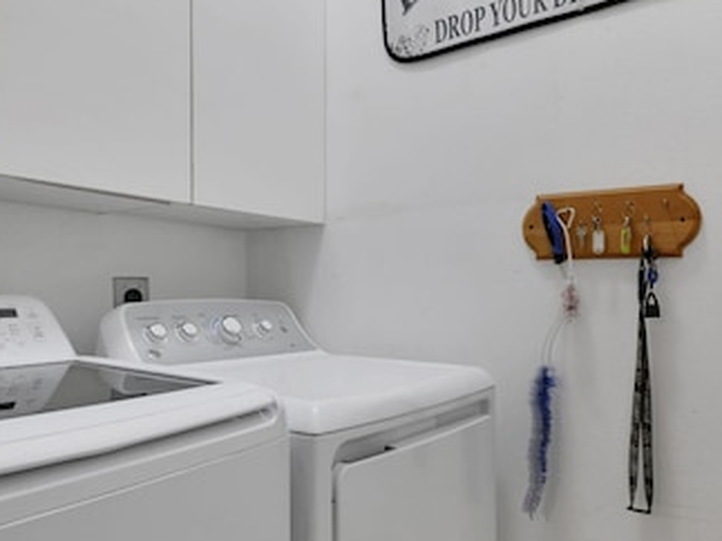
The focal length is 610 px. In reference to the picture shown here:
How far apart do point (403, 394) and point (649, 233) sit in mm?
664

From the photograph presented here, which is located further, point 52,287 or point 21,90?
point 52,287

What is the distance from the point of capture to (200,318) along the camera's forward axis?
153 cm

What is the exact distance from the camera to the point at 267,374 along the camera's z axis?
132cm

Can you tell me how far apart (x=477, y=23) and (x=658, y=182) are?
0.59 m

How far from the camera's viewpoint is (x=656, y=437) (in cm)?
137

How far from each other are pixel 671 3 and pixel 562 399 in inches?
34.8

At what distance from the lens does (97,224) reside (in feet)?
5.07

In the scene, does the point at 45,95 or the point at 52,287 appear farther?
the point at 52,287

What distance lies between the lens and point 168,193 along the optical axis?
4.33ft

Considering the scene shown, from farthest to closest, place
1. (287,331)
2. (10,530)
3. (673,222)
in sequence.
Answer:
(287,331) → (673,222) → (10,530)

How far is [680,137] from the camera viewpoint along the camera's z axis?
1.37 m

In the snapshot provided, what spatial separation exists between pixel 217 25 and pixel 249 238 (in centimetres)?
75

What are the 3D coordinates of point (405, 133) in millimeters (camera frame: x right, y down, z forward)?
(110, -374, 1721)

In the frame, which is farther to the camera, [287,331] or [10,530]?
[287,331]

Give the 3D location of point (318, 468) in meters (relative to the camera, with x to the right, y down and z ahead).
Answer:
(-0.07, 0.31, 0.93)

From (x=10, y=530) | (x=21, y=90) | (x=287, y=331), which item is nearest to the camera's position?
(x=10, y=530)

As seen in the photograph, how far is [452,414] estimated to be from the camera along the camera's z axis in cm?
130

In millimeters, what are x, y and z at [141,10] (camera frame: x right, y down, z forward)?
(-462, -538, 1247)

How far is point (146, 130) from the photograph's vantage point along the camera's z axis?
1.26 m

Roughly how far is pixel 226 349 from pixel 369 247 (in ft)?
1.68

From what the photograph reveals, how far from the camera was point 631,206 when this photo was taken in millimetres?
1396

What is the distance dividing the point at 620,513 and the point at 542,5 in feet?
3.87
